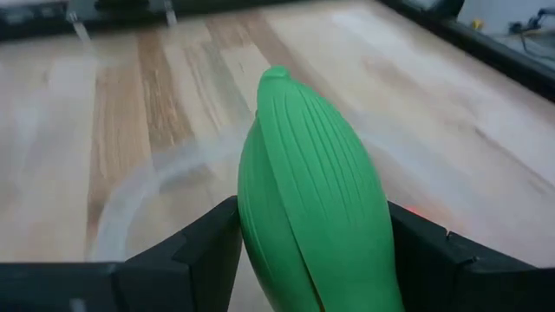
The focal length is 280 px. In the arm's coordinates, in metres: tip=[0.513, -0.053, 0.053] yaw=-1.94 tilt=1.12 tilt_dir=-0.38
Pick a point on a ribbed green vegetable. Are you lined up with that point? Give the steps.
Ribbed green vegetable: at (315, 212)
Spot straight below the gripper: (306, 206)
Gap right in the image ~ -0.002 m
Gap up in the image ~ -0.023 m
Image right, in the arm's axes = (cos(yaw), sin(yaw)) = (cos(-1.94), sin(-1.94)) = (-0.361, -0.933)
Image up, in the arm's axes = (-sin(yaw), cos(yaw)) = (0.933, -0.361)
Move = gap right * image right + gap up * image up = -0.002 * (-0.361, -0.933) + (-0.023) * (0.933, -0.361) = (-0.021, 0.010) m
Target = tip + move = (0.513, -0.053) + (-0.021, 0.010) = (0.492, -0.043) m
Distance to move = sqrt((-0.021)**2 + 0.010**2) = 0.023 m
Lined up (within 0.02 m)? 0.023 >= 0.02, so no
